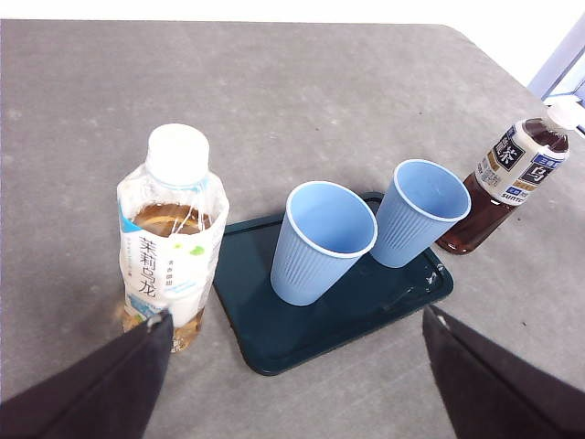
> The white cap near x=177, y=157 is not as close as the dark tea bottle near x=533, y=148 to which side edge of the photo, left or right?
Right.
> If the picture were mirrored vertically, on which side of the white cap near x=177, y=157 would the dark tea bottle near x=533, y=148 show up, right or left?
Right.
